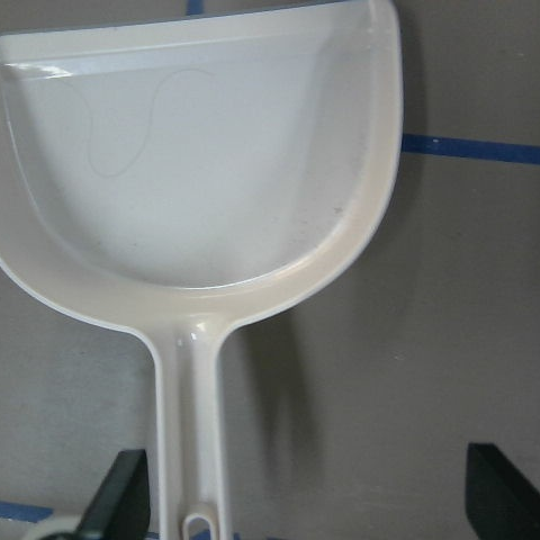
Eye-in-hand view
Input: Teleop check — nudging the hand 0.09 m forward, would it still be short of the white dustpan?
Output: Yes
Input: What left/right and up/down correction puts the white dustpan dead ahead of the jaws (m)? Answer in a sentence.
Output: Relative to where the gripper currently aims, the white dustpan lies 0.060 m left and 0.093 m up.
